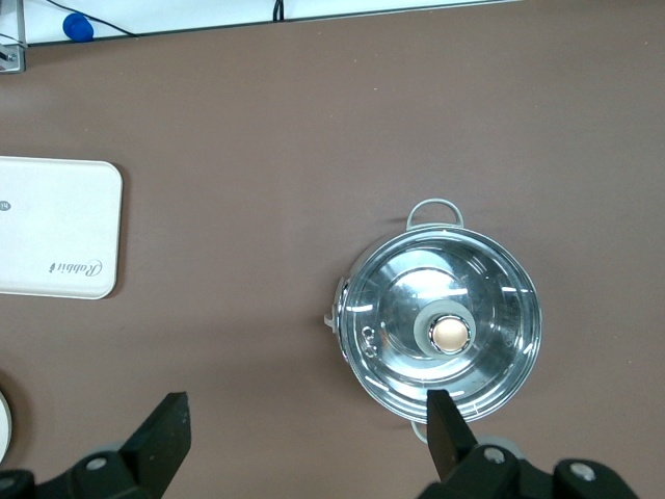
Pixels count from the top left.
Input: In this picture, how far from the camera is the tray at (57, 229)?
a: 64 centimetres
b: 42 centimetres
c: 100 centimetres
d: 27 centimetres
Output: a
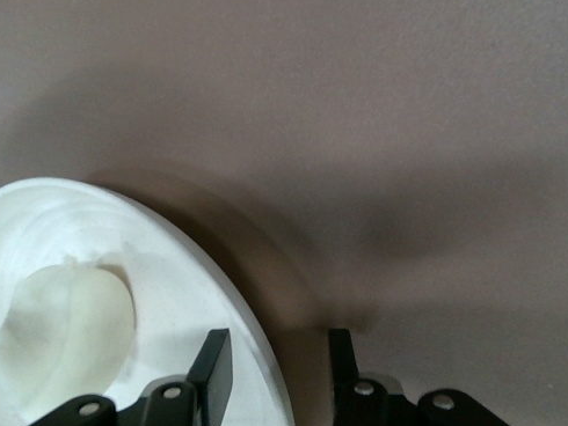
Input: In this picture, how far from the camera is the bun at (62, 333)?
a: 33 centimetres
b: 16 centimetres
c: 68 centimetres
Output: b
